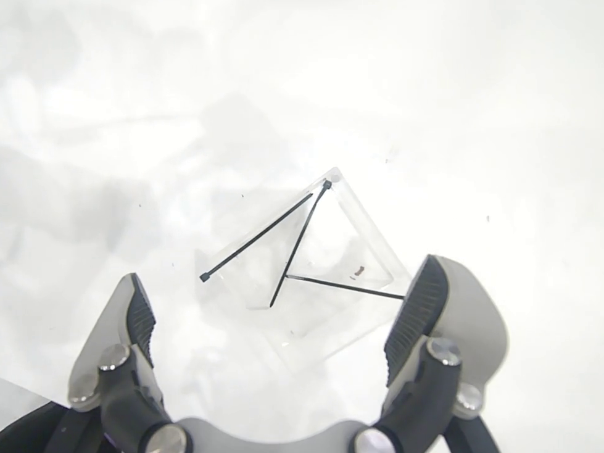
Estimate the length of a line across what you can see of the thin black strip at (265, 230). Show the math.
Real span ≈ 10.6 cm
Edges: (200, 280), (312, 195)
Span in the image = sqrt((312 - 200)^2 + (280 - 195)^2) = 141 px
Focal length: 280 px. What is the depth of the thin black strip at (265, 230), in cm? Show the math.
Distance = focal length * real span / span in the image = 280 * 10.6 / 141 = 21.0 cm
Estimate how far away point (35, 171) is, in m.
0.216
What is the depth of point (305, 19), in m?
0.179
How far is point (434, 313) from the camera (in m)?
0.082
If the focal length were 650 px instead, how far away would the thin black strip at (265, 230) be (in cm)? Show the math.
Distance = focal length * real span / span in the image = 650 * 10.6 / 141 = 48.9 cm
